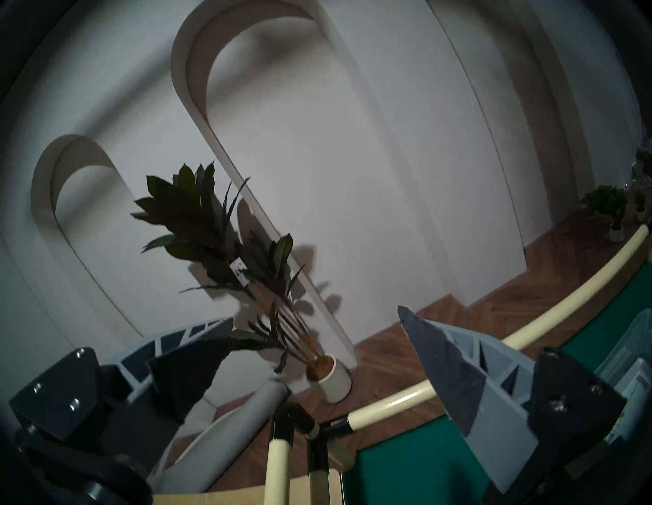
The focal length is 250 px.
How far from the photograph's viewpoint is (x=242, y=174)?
5.074 ft

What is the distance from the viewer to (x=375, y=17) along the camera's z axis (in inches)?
44.37

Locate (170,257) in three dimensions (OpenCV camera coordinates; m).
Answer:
(-1.080, 0.027, 1.640)

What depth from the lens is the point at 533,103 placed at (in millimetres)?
1555

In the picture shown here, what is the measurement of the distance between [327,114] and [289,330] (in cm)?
139.5

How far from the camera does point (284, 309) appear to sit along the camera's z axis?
1561 millimetres

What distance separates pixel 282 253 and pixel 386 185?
32.24 inches

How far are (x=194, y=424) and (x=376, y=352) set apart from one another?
1.585 m

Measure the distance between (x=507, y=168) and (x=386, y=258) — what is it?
1.156 m

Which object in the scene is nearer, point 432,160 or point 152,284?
point 432,160

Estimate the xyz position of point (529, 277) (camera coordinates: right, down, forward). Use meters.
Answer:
(1.436, 0.165, 1.565)

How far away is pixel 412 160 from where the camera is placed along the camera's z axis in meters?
1.401

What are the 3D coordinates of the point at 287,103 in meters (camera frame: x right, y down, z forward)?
(-0.226, -0.915, 1.429)

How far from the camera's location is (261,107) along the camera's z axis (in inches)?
56.28

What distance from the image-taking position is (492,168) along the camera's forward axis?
4.732ft

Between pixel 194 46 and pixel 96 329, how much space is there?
2218mm

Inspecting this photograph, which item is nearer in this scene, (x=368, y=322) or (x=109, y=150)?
(x=109, y=150)

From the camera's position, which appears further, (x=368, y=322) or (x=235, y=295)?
(x=368, y=322)

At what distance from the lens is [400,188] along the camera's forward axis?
162.7cm

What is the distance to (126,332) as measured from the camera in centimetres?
174.3

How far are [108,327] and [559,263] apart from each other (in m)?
3.418

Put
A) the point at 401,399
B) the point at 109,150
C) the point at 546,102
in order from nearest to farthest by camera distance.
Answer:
the point at 401,399
the point at 109,150
the point at 546,102

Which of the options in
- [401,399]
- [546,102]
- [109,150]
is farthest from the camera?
[546,102]
